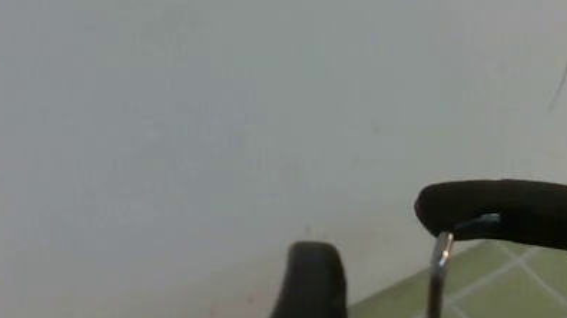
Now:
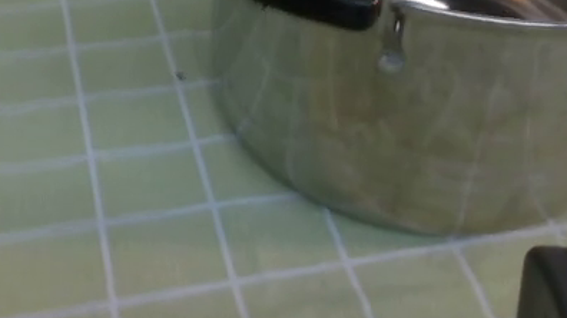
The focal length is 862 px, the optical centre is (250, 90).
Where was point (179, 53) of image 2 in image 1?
out of view
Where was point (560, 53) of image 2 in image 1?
out of view
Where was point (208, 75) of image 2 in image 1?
out of view
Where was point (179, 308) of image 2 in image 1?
out of view
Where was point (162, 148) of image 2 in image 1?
out of view
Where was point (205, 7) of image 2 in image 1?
out of view
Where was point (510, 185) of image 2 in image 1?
out of view
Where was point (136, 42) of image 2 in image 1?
out of view
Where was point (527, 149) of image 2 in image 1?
out of view
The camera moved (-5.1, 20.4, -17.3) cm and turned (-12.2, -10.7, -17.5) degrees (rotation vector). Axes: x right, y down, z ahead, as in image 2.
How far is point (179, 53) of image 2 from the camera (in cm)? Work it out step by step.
In image 1: out of view, so can't triangulate
Depth by eye ≈ 49.2 cm
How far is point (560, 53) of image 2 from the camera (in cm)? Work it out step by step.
In image 1: out of view, so can't triangulate
Depth by eye ≈ 30.9 cm
